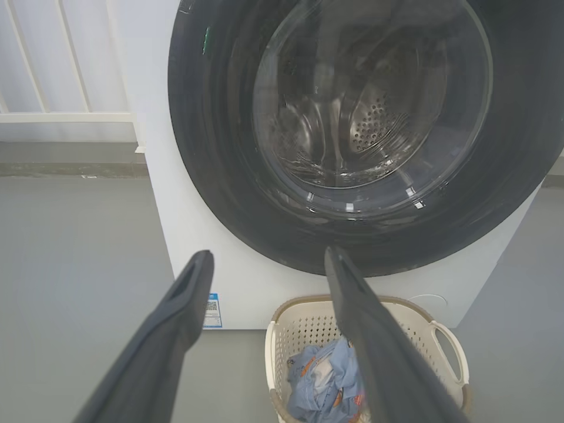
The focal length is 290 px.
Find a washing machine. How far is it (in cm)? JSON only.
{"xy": [274, 90], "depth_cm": 37.0}
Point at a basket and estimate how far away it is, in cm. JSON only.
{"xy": [302, 326], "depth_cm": 53.6}
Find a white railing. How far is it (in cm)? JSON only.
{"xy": [44, 116], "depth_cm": 104.7}
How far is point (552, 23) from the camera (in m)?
0.277
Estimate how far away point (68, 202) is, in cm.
98.1
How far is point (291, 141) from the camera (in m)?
0.426
